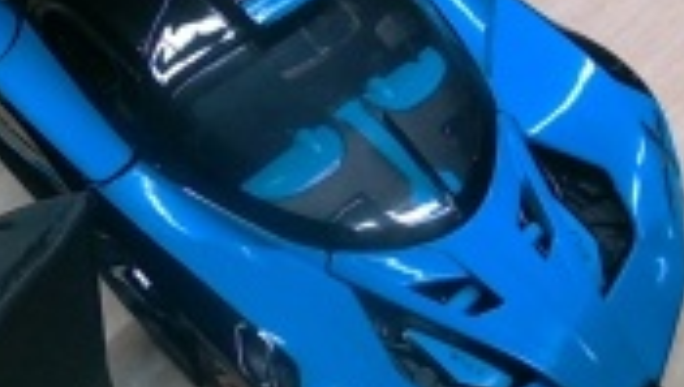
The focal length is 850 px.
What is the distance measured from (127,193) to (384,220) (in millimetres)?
27

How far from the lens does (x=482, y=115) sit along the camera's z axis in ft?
0.305

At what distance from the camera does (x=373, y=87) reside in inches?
3.65

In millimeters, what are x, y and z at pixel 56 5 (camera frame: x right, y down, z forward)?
(-31, -20, 90)

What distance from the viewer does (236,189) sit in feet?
0.286

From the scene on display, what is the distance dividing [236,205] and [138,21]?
0.022 meters

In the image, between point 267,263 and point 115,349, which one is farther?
point 115,349

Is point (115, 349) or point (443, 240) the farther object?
point (115, 349)

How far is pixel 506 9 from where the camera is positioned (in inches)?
3.96

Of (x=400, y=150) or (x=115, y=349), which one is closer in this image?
(x=400, y=150)

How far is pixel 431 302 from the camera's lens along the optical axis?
97mm

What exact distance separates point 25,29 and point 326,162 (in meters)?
0.036

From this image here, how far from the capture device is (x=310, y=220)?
8.7 cm

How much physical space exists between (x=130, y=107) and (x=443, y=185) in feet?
0.111

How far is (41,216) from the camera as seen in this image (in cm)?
8.4

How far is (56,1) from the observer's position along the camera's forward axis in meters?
0.091

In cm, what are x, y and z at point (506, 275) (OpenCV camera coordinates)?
(1.9, 1.0, 9.9)

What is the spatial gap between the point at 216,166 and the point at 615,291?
0.050 meters

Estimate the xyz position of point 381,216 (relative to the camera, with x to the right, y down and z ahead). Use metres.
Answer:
(0.004, 0.002, 0.087)

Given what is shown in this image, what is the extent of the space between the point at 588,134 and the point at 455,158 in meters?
0.027

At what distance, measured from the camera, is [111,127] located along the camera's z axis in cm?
8.9
